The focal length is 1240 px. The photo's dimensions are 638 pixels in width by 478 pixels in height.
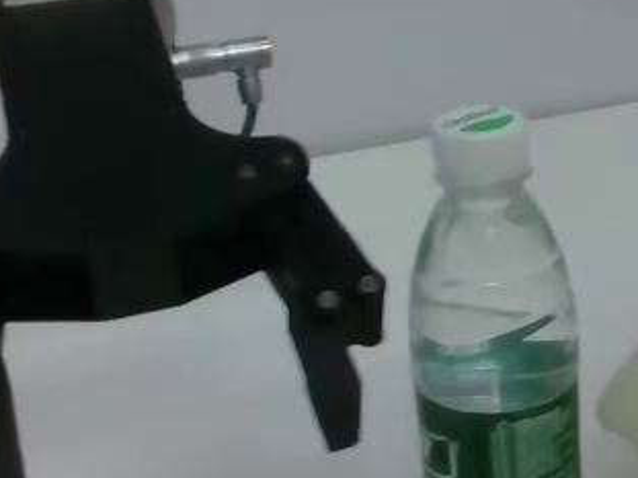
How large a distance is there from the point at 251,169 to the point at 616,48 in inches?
24.52

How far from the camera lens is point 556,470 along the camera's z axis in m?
0.44

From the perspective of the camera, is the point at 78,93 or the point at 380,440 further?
the point at 380,440

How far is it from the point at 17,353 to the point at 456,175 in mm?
342

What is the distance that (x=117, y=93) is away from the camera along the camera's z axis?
0.32 meters

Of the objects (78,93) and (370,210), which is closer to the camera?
(78,93)

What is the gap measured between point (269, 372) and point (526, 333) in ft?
0.75

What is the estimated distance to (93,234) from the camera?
12.56 inches

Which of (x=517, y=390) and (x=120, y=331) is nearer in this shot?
(x=517, y=390)

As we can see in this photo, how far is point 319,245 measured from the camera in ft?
1.10

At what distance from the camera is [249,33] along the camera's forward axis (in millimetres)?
842

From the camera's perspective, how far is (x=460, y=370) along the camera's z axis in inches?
16.53

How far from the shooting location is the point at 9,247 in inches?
12.46

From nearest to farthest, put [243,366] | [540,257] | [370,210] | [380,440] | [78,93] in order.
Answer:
[78,93], [540,257], [380,440], [243,366], [370,210]

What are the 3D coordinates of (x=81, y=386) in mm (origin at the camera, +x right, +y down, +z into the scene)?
(-118, 73, 628)

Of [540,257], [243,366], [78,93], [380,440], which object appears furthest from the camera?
[243,366]

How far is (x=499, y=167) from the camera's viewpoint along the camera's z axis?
0.40 meters

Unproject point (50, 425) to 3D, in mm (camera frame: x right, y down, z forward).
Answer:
(-126, 88, 598)

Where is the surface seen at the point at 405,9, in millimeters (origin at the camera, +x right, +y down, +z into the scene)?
(59, -159, 851)

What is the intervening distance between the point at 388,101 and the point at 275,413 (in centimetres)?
35.1

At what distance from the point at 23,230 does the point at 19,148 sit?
0.067 feet

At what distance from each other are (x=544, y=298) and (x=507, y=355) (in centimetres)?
2.3

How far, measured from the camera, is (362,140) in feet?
2.92
